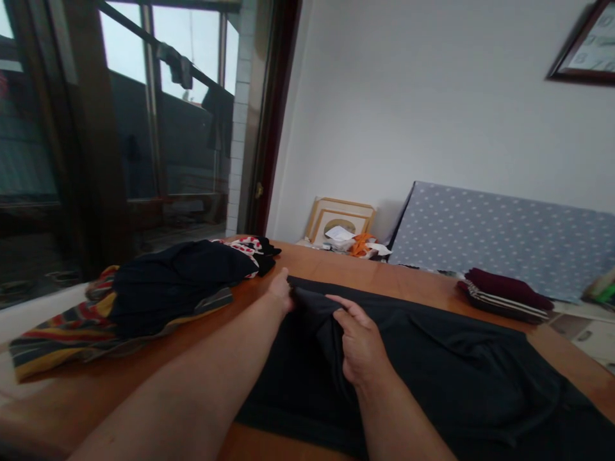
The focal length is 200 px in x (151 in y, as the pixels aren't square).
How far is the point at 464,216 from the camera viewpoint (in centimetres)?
119.4

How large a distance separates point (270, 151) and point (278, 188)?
406 mm

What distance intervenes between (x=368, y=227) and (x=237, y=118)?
49.28 inches

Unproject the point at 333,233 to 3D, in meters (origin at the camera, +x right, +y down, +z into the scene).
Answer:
(0.203, 0.031, 1.556)

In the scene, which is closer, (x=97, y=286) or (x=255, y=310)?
(x=255, y=310)

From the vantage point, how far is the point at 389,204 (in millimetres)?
1438

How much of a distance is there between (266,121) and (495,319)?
156.4 centimetres

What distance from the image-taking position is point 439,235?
49.71 inches

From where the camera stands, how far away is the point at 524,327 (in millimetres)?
494

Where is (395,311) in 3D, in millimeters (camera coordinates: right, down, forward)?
(223, 275, 486)

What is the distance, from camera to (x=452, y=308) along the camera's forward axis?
530mm

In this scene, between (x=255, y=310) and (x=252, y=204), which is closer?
(x=255, y=310)

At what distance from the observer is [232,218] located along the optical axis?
1.61 meters

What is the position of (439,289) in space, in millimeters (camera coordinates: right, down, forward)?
(466, 278, 662)

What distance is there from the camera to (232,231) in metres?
1.68

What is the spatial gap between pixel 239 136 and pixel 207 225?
107.6cm

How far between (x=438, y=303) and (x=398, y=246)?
0.84m

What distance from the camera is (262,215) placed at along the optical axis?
151.4cm

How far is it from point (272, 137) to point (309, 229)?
886 mm

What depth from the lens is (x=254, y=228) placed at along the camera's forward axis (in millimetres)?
1536

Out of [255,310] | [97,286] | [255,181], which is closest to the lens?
[255,310]

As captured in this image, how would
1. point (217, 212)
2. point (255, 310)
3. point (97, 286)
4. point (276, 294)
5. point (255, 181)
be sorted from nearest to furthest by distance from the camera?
point (255, 310)
point (276, 294)
point (97, 286)
point (255, 181)
point (217, 212)

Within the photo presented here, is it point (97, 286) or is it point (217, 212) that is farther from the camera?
point (217, 212)
